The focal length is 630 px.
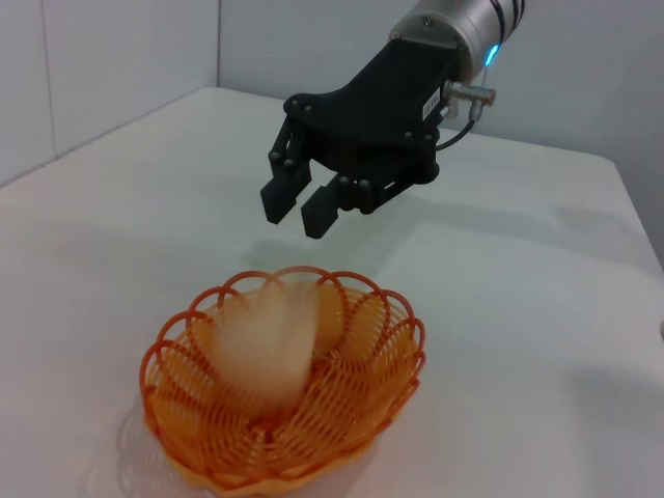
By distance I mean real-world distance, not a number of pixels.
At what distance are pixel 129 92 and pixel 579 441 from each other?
55.6 centimetres

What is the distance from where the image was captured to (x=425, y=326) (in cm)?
45.3

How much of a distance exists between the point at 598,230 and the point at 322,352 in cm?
37.6

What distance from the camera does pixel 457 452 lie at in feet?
1.147

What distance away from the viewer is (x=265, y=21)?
0.840 meters

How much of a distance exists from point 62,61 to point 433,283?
0.382 m

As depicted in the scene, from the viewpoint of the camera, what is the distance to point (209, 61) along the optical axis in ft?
2.792

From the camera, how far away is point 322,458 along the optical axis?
294 millimetres

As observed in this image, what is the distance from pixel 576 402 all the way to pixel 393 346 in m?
0.123

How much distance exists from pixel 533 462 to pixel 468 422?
0.040 m

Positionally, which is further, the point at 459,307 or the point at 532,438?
the point at 459,307

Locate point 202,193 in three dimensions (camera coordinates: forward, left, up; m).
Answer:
(0.596, 0.115, 0.055)

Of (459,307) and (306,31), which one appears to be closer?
(459,307)

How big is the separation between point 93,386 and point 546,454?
257 mm

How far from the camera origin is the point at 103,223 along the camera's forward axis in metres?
0.522

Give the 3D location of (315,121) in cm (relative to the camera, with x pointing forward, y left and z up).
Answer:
(35.0, 0.5, 7.2)

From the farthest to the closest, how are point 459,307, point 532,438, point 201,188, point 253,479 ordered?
point 201,188 > point 459,307 > point 532,438 > point 253,479

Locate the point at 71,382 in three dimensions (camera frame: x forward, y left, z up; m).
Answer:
(0.360, 0.143, -0.074)

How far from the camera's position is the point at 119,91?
0.669 m

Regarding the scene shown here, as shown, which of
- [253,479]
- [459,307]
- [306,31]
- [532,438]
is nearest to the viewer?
[253,479]

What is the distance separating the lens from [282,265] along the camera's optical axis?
19.73 inches

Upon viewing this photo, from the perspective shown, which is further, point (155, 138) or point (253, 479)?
point (155, 138)

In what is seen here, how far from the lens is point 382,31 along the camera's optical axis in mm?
814
